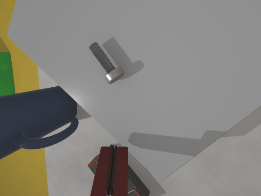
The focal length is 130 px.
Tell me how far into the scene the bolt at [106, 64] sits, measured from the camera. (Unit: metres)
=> Around 0.10 metres.
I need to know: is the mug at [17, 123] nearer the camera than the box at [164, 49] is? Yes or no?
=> no
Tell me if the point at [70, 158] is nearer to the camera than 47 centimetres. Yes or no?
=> yes
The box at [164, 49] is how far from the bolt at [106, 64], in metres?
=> It's about 0.04 metres.
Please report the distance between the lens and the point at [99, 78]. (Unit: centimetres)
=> I'd say 12 centimetres.
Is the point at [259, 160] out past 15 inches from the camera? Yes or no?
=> no
